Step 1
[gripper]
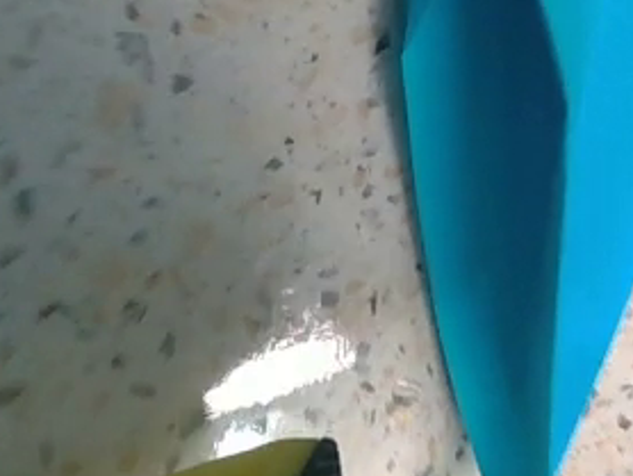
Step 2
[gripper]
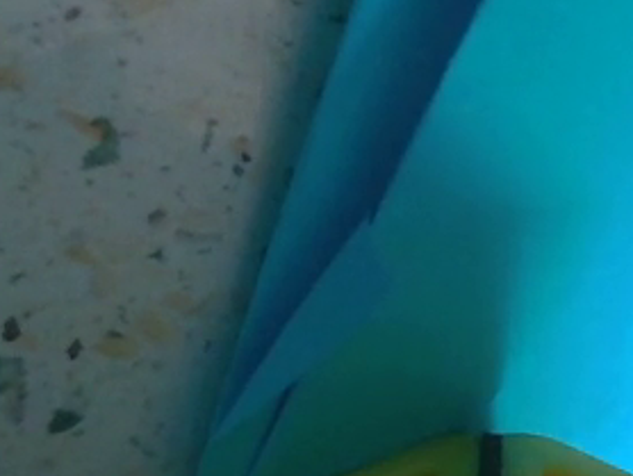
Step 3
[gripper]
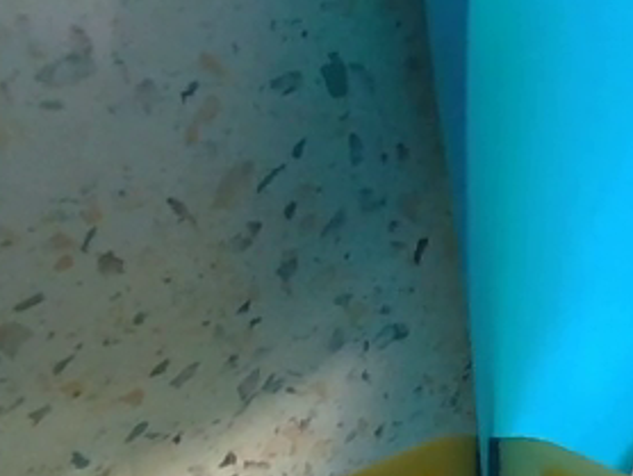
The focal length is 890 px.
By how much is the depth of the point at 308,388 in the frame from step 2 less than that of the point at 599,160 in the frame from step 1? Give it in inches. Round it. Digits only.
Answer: 2
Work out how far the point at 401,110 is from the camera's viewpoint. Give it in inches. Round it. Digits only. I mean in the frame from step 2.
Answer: 3
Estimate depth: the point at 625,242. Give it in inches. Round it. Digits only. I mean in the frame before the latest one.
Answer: 4
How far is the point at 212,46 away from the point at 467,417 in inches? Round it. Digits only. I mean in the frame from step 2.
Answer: 2
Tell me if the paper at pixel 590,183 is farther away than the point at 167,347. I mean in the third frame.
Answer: yes
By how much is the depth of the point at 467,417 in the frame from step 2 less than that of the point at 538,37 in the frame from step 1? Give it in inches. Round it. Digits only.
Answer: 1
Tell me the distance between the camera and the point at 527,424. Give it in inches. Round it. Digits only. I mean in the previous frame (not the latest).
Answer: 4
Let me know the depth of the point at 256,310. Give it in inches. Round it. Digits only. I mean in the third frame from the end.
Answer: 4
